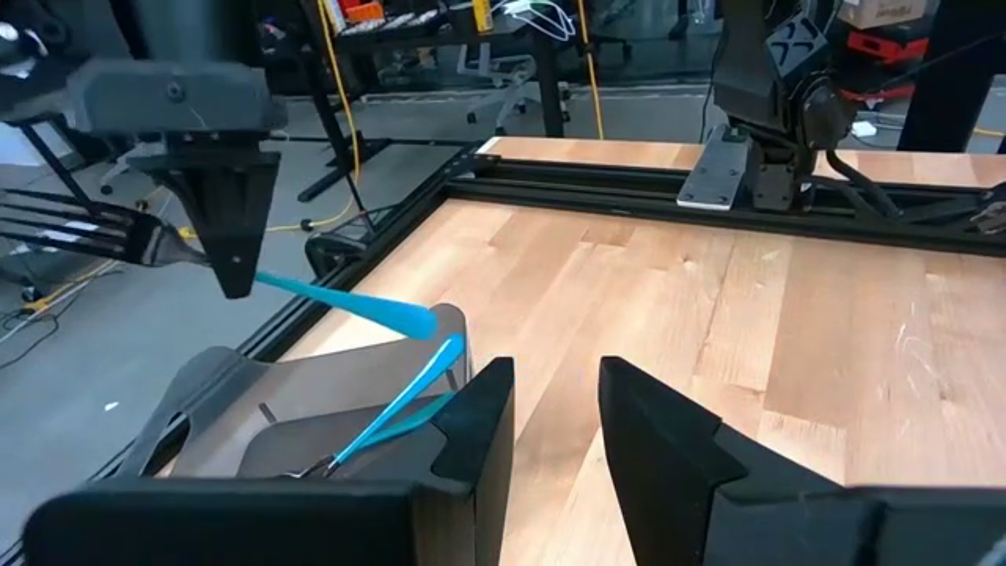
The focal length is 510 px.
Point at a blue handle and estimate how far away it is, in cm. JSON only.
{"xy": [451, 348], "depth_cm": 34.1}
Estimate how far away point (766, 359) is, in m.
0.356
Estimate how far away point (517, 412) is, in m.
0.360
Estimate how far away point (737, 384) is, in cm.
34.4
